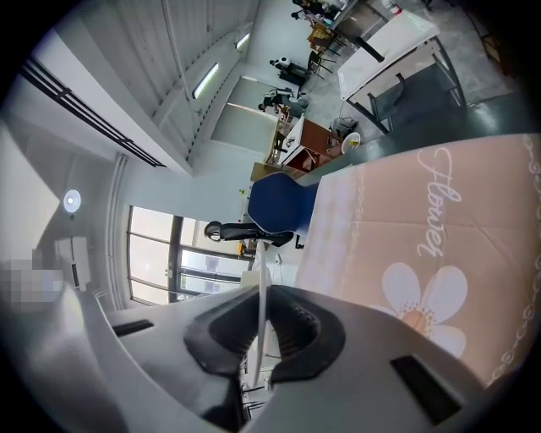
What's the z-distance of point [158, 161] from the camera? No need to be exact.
8 feet

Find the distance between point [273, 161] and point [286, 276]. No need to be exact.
9 feet

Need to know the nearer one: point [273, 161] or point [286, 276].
point [286, 276]

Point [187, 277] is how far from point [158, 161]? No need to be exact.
11 feet

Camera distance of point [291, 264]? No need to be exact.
6 feet

